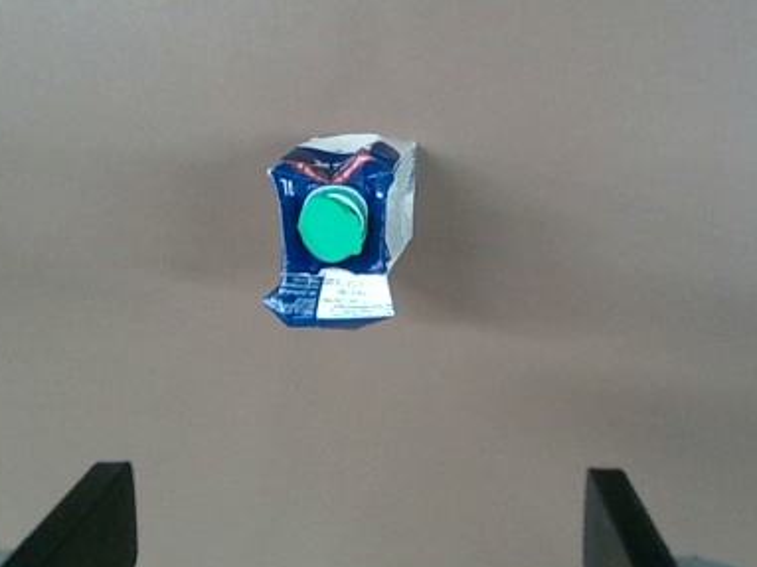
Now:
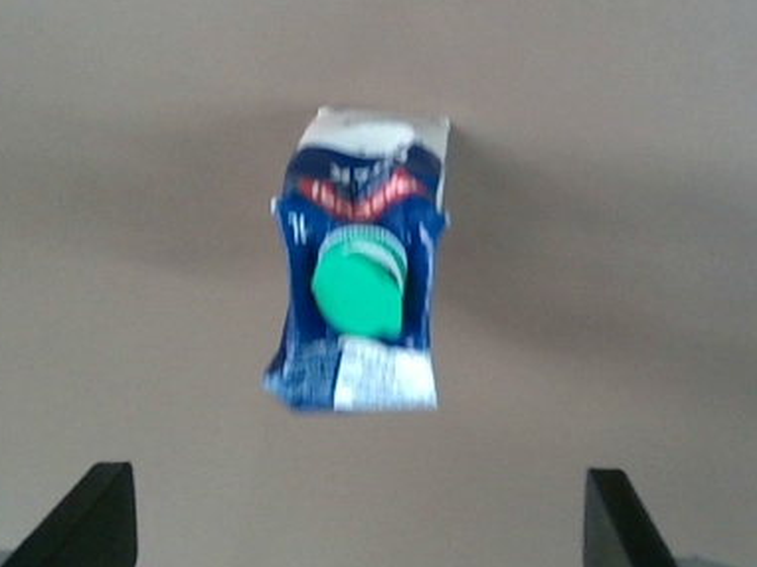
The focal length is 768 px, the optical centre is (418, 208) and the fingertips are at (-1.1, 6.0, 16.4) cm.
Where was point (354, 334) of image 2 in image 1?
[332, 266]
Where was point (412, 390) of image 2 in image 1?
[375, 302]
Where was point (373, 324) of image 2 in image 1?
[344, 252]
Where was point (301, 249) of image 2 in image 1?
[290, 201]
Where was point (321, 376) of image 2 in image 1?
[307, 296]
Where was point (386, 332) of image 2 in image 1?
[355, 257]
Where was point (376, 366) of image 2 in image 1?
[348, 288]
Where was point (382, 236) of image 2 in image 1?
[349, 191]
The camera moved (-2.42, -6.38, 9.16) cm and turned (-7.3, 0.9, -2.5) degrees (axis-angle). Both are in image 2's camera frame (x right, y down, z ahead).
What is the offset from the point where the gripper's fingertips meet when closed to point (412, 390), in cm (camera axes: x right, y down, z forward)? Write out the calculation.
Same point in image 1: (375, 302)
Lens distortion: small
Without the rotation = (375, 302) rotated by (7.3, -0.9, 2.5) degrees = (361, 202)
Parallax in y = 202 - 390 = -188 px
Pixels from centre = 202 - 208 = -6 px
Depth = (focal length · move down - pixels from centre · move ahead) / parallax = (768 · (-6.38) - (-6) · 9.16) / (-188) = (-4899.84 - (-54.96)) / (-188) = -4844.88 / (-188) = 25.8 cm
Right of the camera = (x - centre x) · depth / focal length = (412 - 418) · 25.8 / 768 = -0.2 cm
Down from the camera = (y - centre y) · depth / focal length = (390 - 208) · 25.8 / 768 = 6.1 cm
Offset = (right, down, depth) - fingertips = (-0.2, 6.1, 25.8) - (-1.1, 6.0, 16.4) = (0.9, 0.1, 9.4) cm
Between the fingers? no
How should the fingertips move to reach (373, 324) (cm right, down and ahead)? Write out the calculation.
Same point in image 1: (344, 252)
Lens distortion: small
Without the rotation = (344, 252) rotated by (7.3, -0.9, 2.5) degrees = (332, 150)
Parallax in y = 150 - 324 = -174 px
Pixels from centre = 150 - 208 = -58 px
Depth = (focal length · move down - pixels from centre · move ahead) / parallax = (768 · (-6.38) - (-58) · 9.16) / (-174) = (-4899.84 - (-531.28)) / (-174) = -4368.56 / (-174) = 25.1 cm
Right of the camera = (x - centre x) · depth / focal length = (373 - 418) · 25.1 / 768 = -1.5 cm
Down from the camera = (y - centre y) · depth / focal length = (324 - 208) · 25.1 / 768 = 3.8 cm
Offset = (right, down, depth) - fingertips = (-1.5, 3.8, 25.1) - (-1.1, 6.0, 16.4) = (-0.4, -2.2, 8.7) cm
Between the fingers? no
